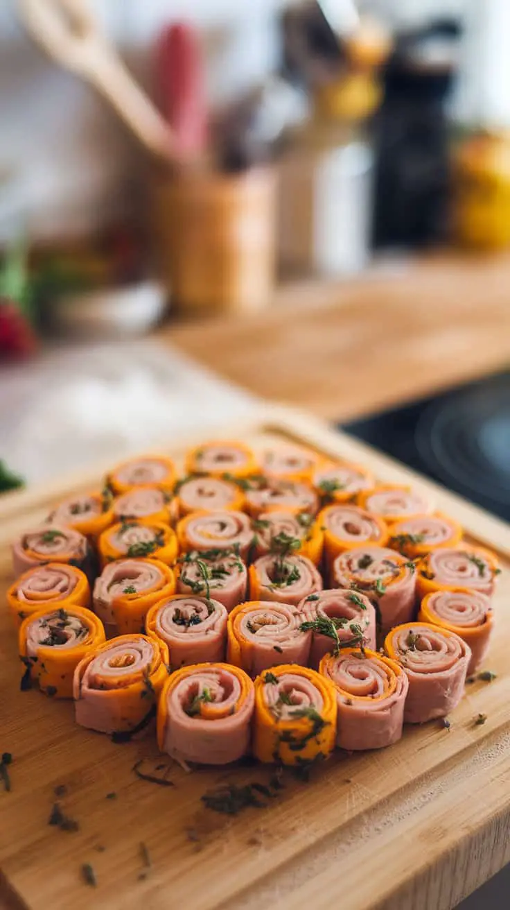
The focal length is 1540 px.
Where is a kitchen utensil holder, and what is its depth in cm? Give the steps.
Pixel: (216, 241)
Endpoints: (215, 173), (218, 313)
Span in the image = √((218 - 215)² + (313 - 173)²) = 140 px
Actual span ≈ 14.5 cm
Depth = focal length · actual span / span in the image = 1540 · 14.5 / 140 = 159.5 cm
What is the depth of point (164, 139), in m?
1.563
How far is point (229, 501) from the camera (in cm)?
108.5
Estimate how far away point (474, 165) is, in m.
1.779
